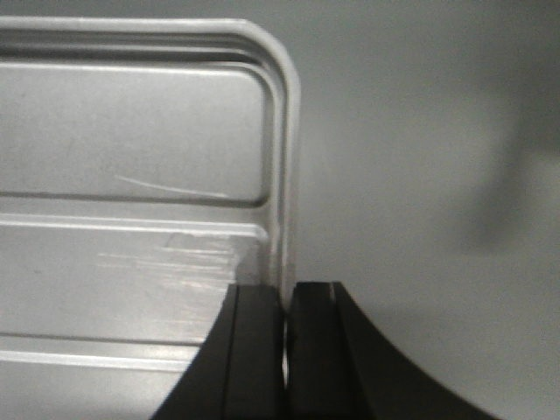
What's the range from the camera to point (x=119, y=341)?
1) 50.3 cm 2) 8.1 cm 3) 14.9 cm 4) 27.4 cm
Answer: 3) 14.9 cm
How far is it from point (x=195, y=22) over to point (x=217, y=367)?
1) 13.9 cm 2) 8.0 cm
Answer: 2) 8.0 cm
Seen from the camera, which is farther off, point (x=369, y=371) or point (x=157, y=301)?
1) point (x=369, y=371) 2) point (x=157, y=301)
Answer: 2) point (x=157, y=301)
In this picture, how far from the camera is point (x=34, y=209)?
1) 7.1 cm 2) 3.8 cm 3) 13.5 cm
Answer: 3) 13.5 cm
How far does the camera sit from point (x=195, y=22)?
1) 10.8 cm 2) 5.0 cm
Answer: 1) 10.8 cm
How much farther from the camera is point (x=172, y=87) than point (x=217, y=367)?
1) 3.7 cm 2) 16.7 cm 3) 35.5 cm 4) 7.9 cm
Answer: 1) 3.7 cm
